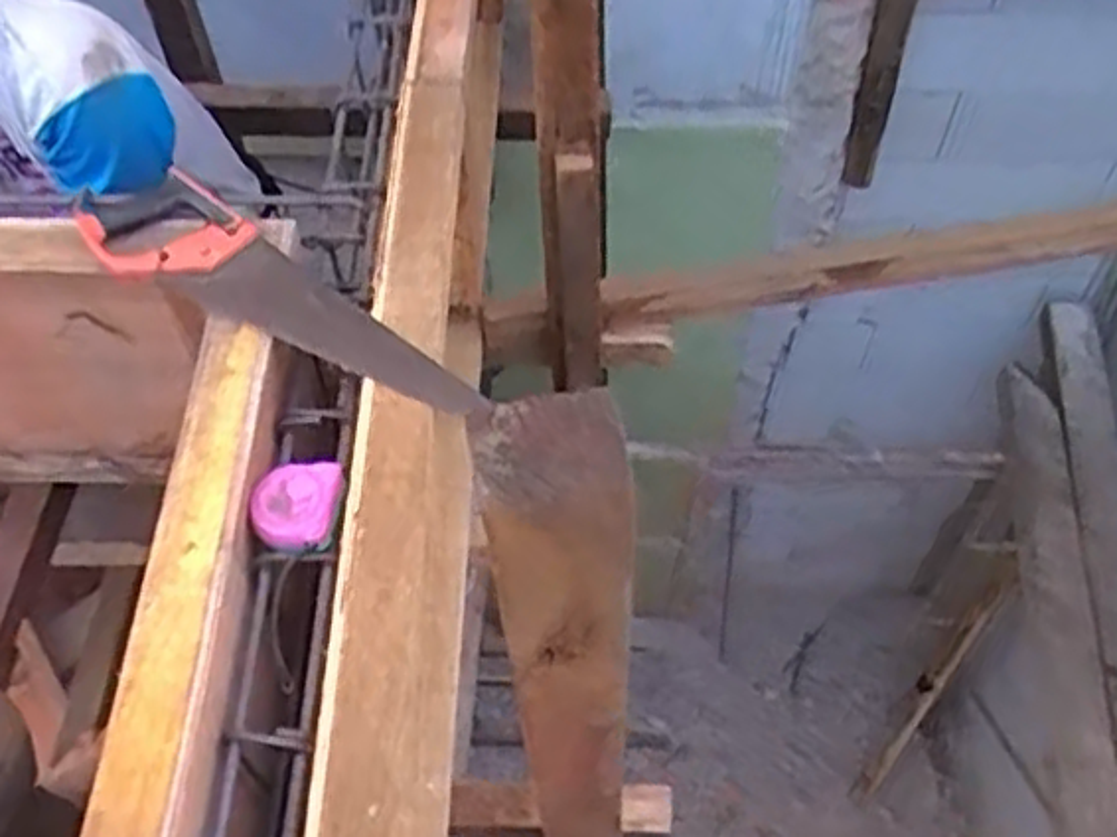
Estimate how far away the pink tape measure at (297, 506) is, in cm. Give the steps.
Endpoints: (249, 506), (339, 506)
Actual span ≈ 8.1 cm
Apparent span = 339 − 249 = 90 px
Focal length ≈ 1140 px
Depth = focal length × actual span / apparent span = 1140 × 8.1 / 90 = 102.6 cm
